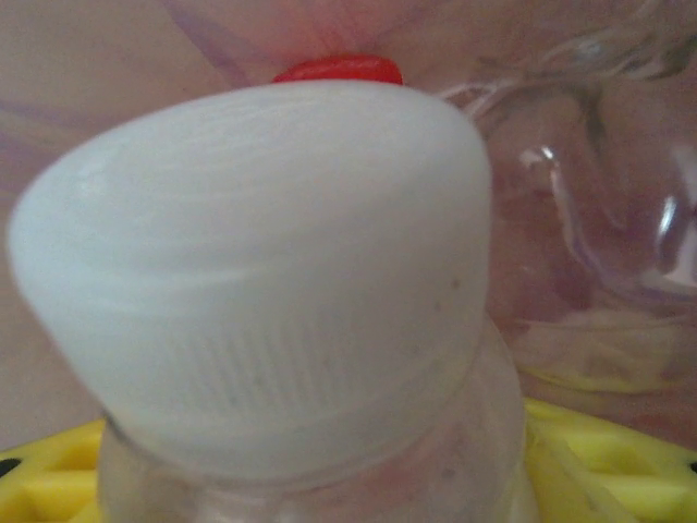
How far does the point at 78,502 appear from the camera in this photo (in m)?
0.059

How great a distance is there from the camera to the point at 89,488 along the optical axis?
0.059 meters

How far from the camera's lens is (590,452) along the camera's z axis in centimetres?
7.1

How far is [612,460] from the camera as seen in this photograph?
2.75 inches

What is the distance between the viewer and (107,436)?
7.2 centimetres

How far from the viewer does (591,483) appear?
0.058 m

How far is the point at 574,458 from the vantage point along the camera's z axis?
6.3 centimetres

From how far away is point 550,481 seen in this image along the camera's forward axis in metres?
0.062
